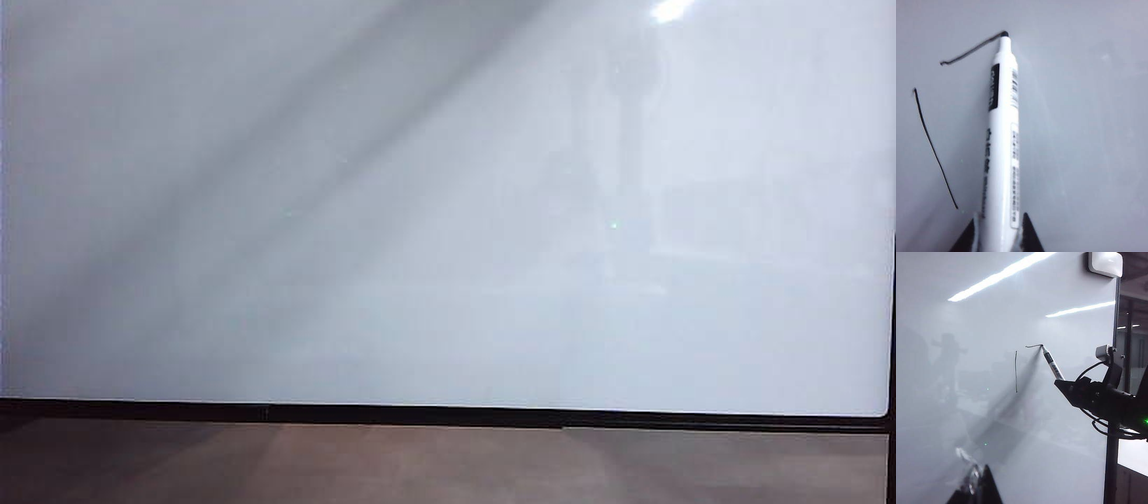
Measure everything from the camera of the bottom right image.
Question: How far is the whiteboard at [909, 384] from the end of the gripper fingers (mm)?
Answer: 377 millimetres.

